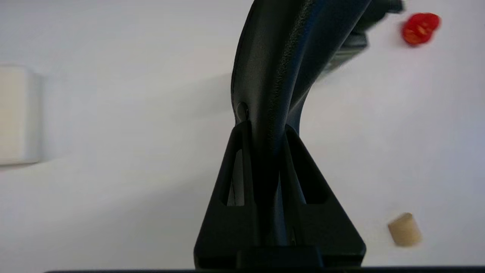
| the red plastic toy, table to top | 0.037 m |
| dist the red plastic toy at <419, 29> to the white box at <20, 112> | 0.478 m |
